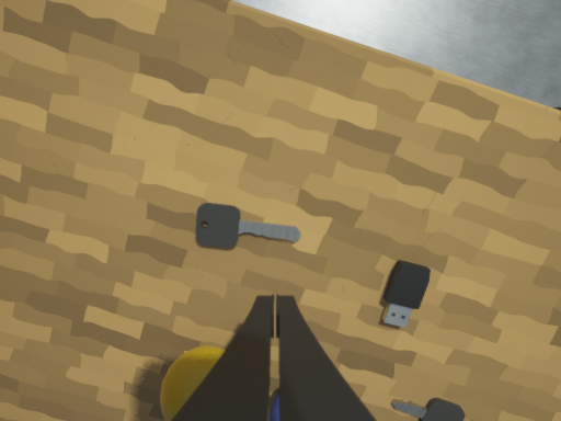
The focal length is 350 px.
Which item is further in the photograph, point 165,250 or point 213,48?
point 165,250

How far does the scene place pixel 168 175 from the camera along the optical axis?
17.7 cm

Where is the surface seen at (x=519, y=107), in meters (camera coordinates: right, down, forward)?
(0.113, -0.048, 0.165)

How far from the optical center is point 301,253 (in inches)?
7.24

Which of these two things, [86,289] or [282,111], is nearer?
[282,111]

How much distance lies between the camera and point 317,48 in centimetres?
16.2

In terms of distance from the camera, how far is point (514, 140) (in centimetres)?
16.9

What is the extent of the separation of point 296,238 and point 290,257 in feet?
0.039

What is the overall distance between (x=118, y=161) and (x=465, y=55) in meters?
0.806

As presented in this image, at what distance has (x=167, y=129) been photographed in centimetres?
17.2

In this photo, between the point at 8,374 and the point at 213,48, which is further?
the point at 8,374

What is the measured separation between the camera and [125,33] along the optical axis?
0.533 feet

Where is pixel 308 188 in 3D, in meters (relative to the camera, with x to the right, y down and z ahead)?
(0.014, -0.011, 0.176)

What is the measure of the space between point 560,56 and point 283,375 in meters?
0.961

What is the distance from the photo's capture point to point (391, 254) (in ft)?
0.600

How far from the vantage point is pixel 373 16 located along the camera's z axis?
0.737m

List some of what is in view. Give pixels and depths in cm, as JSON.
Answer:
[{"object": "plug", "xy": [404, 292], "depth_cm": 17.9}, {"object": "key", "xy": [232, 226], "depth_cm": 17.8}]

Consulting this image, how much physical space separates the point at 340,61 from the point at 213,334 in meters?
0.157
